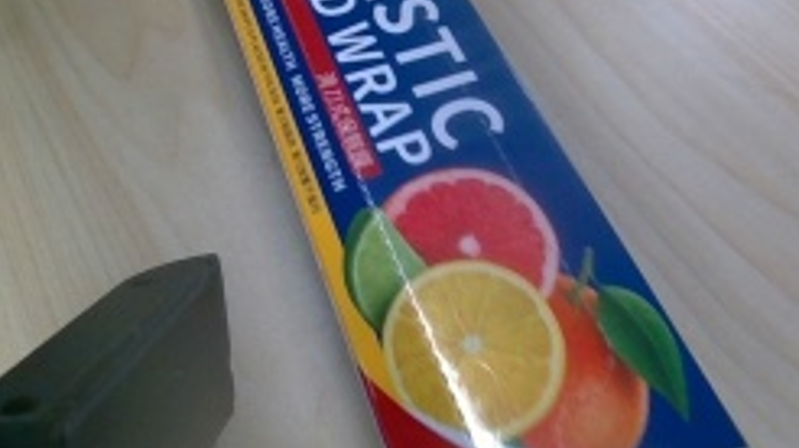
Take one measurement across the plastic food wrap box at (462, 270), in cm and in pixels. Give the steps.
True size ~ 5.2 cm
Edge pixels: (349, 341), (587, 194)
Size in pixels = sqrt((587 - 349)**2 + (341 - 194)**2) = 280 px
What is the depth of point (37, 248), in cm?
18.8
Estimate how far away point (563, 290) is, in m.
0.12
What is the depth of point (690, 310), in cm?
17.5
